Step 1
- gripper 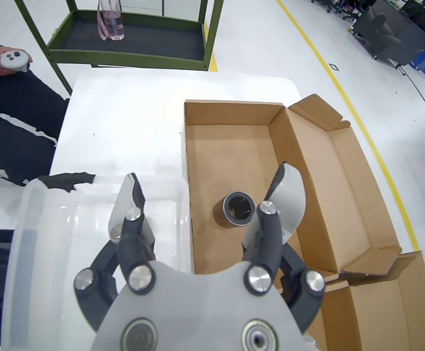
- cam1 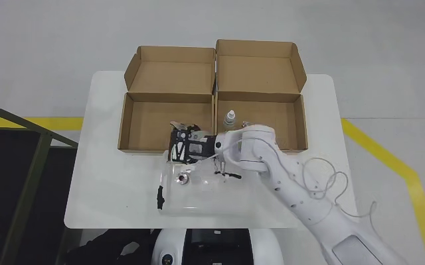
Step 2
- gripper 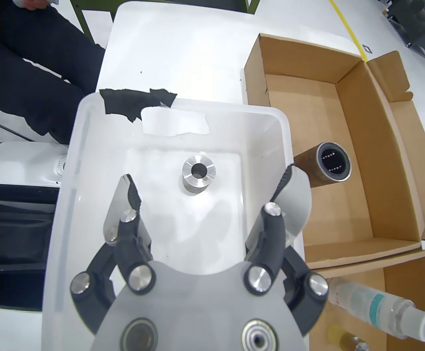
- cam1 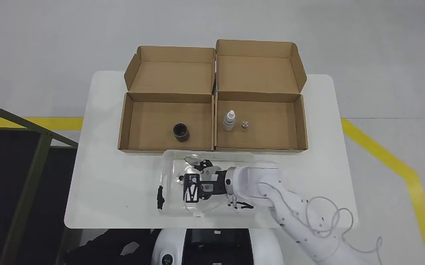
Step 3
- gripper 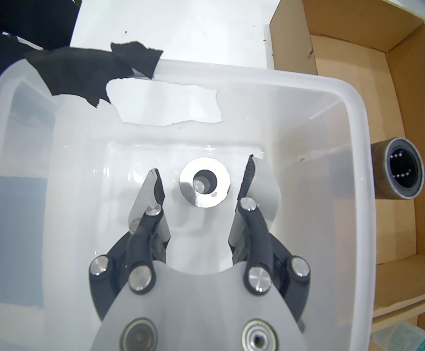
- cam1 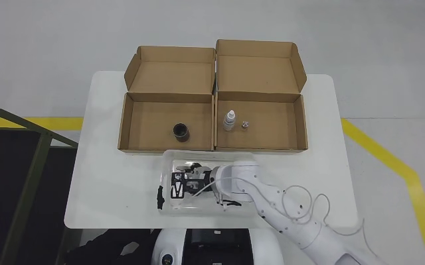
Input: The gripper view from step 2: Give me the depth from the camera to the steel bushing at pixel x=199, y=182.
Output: 7.0in
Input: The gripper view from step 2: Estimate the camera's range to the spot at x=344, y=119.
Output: 11.6in
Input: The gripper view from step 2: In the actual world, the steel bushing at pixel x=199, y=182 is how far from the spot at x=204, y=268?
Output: 4.5in
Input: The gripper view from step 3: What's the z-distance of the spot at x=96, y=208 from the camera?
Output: 6.0in
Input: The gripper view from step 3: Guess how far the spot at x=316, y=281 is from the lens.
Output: 4.0in
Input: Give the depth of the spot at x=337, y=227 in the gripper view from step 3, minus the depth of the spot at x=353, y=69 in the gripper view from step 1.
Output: -67.9in
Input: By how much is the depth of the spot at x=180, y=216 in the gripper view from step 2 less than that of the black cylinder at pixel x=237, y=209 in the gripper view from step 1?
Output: 2.4in
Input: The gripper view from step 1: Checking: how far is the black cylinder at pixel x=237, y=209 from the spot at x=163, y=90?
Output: 12.9in
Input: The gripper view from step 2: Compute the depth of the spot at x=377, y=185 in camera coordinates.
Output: 9.4in
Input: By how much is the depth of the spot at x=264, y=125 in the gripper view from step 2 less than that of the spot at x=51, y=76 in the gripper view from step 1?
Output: 36.0in
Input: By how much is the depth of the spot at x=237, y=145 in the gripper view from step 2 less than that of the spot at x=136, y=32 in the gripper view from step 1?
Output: 20.3in
